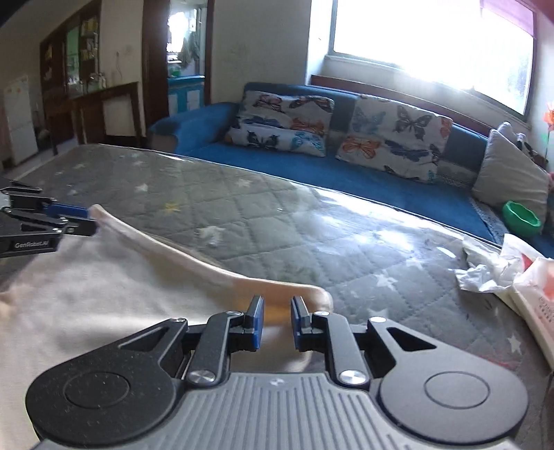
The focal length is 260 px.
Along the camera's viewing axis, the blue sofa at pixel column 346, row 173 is 1.22m out.
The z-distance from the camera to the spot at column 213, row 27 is 1.44m.
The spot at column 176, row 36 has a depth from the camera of 2.53m.
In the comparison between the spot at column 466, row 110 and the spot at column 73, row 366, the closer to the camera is the spot at column 73, row 366.
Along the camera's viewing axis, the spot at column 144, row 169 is 0.38m out.
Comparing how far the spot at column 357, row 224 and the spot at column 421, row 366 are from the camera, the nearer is the spot at column 421, row 366.
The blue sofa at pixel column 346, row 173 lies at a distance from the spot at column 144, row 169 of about 1.04m.
